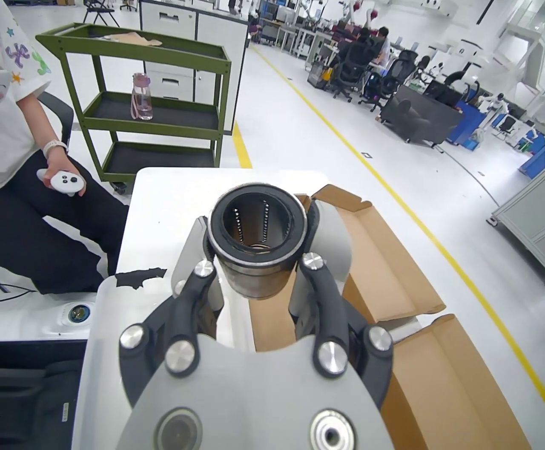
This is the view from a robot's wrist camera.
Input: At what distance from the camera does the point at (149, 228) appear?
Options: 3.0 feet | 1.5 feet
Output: 1.5 feet
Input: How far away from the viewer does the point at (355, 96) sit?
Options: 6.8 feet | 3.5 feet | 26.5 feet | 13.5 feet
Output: 13.5 feet
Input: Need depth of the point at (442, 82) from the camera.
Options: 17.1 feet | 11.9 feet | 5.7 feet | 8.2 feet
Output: 8.2 feet
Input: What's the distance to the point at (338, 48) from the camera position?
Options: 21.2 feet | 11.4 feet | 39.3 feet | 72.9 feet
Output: 11.4 feet
